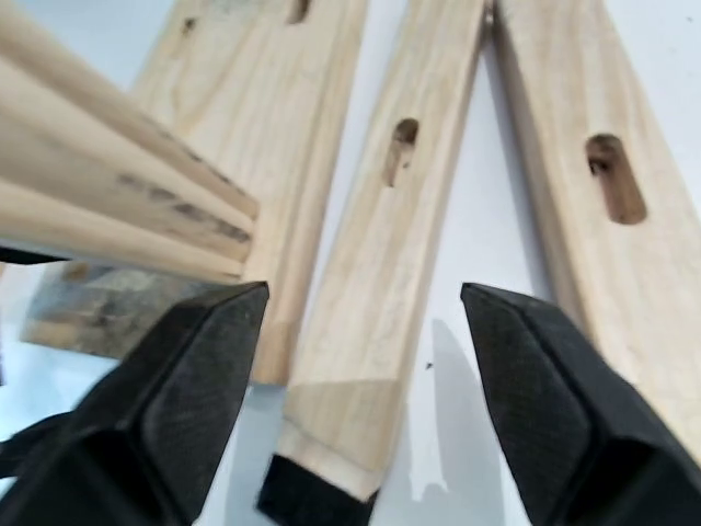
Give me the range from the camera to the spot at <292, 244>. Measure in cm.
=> approx. 13.7 centimeters
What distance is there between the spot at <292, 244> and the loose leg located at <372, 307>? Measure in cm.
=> approx. 4.6 centimeters
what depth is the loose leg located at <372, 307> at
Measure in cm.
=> approx. 11.4 centimeters
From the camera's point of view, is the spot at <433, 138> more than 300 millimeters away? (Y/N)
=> N
